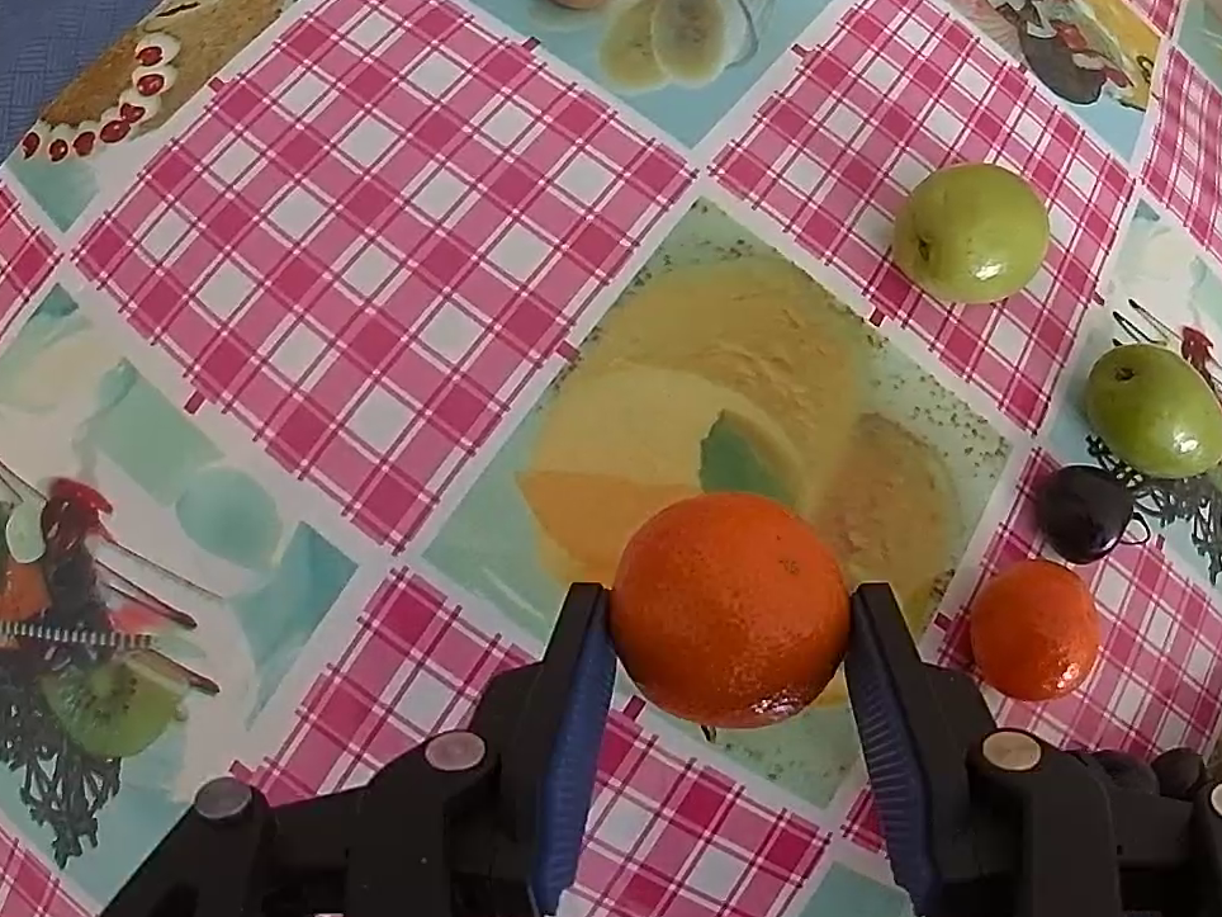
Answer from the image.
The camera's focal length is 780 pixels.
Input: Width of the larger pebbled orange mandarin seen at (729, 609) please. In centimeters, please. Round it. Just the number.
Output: 4
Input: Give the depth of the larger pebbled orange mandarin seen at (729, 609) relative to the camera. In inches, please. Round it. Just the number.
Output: 4
